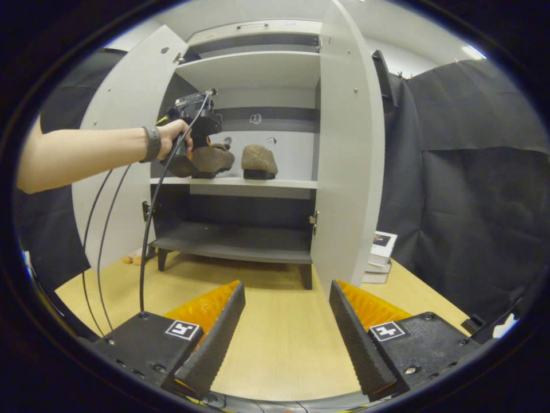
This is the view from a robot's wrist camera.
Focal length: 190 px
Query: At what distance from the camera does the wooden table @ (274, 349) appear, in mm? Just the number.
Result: 232
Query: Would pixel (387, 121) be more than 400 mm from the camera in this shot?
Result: yes
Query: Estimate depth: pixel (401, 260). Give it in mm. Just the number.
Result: 983
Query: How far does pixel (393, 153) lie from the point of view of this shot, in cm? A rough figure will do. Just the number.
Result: 85
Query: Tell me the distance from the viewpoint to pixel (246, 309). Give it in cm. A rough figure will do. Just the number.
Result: 35
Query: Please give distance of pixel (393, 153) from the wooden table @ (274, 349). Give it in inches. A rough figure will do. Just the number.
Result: 44
